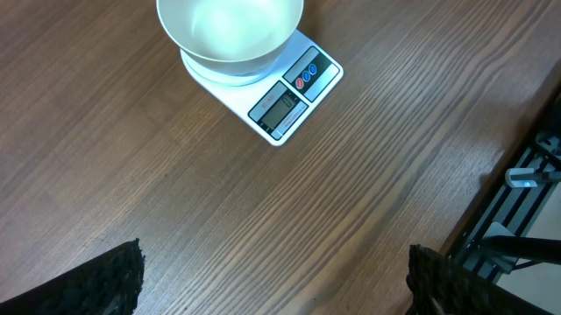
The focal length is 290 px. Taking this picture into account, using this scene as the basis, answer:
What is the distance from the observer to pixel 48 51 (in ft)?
1.337

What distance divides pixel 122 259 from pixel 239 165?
304 mm

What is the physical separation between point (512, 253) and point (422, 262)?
1.081 feet

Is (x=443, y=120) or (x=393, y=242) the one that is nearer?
(x=393, y=242)

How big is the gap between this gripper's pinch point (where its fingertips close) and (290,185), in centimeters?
29.0

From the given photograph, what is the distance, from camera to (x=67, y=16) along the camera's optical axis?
0.420 meters

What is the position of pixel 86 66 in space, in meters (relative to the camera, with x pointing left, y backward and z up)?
(0.281, -0.406, 0.133)

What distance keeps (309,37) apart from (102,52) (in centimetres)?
30.6

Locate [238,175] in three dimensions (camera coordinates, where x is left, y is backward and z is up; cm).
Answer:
(5.7, -38.4, -2.3)

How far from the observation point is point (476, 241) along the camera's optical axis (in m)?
0.368

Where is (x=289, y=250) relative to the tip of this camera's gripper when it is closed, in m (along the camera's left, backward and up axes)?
(-0.012, -0.273, -0.087)

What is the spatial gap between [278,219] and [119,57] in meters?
0.327

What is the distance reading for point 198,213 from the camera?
0.372 meters

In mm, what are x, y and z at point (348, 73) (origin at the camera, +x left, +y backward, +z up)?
(-100, -422, 127)

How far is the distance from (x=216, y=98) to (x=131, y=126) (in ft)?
0.403

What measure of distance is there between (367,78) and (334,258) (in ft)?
0.861

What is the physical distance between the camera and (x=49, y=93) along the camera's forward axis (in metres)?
0.395

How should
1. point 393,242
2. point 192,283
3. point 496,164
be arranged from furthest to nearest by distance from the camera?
point 496,164 > point 393,242 > point 192,283

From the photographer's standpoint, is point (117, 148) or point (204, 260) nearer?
point (204, 260)

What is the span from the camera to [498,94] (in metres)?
0.428

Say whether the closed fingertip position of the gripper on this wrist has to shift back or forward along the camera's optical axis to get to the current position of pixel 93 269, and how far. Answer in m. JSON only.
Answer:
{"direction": "back", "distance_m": 0.023}

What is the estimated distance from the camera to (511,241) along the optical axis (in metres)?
0.327

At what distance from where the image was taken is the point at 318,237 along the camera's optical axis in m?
0.374

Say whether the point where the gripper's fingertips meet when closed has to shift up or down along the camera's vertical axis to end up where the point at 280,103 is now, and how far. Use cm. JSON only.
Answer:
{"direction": "up", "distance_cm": 10.7}

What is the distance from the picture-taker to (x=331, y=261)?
1.210 feet

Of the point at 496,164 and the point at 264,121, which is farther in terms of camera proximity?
the point at 496,164

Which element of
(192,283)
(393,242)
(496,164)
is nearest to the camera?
(192,283)
